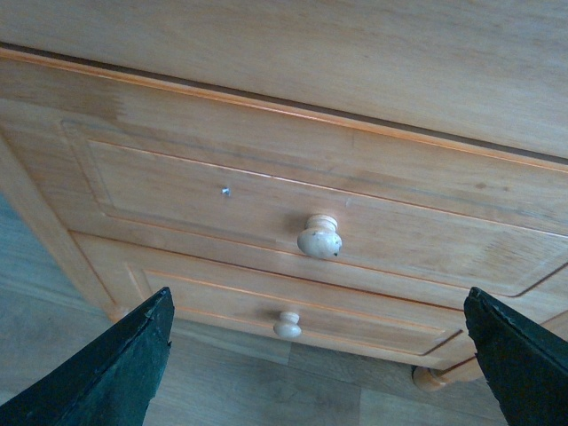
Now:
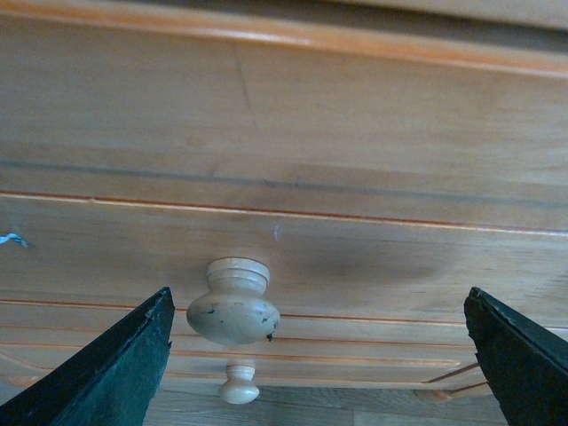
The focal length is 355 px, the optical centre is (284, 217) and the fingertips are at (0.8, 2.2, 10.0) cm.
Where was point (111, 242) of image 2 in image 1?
[270, 198]
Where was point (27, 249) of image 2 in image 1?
[226, 198]
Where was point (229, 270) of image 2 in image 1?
[319, 220]
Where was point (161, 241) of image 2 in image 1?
[293, 200]
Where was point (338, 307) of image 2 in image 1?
[368, 257]
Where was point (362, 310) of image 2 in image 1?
[381, 261]
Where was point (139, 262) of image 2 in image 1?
[275, 212]
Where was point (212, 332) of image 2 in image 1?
[312, 243]
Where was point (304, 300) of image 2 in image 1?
[350, 249]
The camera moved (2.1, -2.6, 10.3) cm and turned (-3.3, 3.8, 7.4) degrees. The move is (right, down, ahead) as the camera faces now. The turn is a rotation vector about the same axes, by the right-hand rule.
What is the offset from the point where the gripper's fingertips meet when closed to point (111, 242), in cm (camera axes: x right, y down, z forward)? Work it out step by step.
Same point in image 1: (270, 198)
Lens distortion: small
With the camera's turn undone = (270, 198) rotated by (3.3, -3.8, -7.4) degrees = (243, 181)
Parallax in x = 243 - 111 = 132 px
Pixels from centre = 243 - 284 = -41 px
Depth = (focal length * move right - pixels from centre * move ahead) / parallax = (355 * 2.1 - (-41) * 10.3) / 132 = (745.5 - (-422.3)) / 132 = 1167.8 / 132 = 8.8 cm
Right of the camera = (x - centre x) * depth / focal length = (111 - 284) * 8.8 / 355 = -4.3 cm
Down from the camera = (y - centre y) * depth / focal length = (242 - 217) * 8.8 / 355 = 0.6 cm
Offset = (right, down, depth) - fingertips = (-4.3, 0.6, 8.8) - (0.8, 2.2, 10.0) = (-5.1, -1.6, -1.2) cm
Between the fingers? no
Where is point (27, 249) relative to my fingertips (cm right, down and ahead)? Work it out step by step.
Same point in image 1: (226, 198)
Lens distortion: small
With the camera's turn undone = (226, 198) rotated by (3.3, -3.8, -7.4) degrees = (198, 186)
Parallax in x = 198 - 27 = 171 px
Pixels from centre = 198 - 284 = -86 px
Depth = (focal length * move right - pixels from centre * move ahead) / parallax = (355 * 2.1 - (-86) * 10.3) / 171 = (745.5 - (-885.8)) / 171 = 1631.3 / 171 = 9.5 cm
Right of the camera = (x - centre x) * depth / focal length = (27 - 284) * 9.5 / 355 = -6.9 cm
Down from the camera = (y - centre y) * depth / focal length = (249 - 217) * 9.5 / 355 = 0.9 cm
Offset = (right, down, depth) - fingertips = (-6.9, 0.9, 9.5) - (0.8, 2.2, 10.0) = (-7.7, -1.3, -0.5) cm
Between the fingers? no
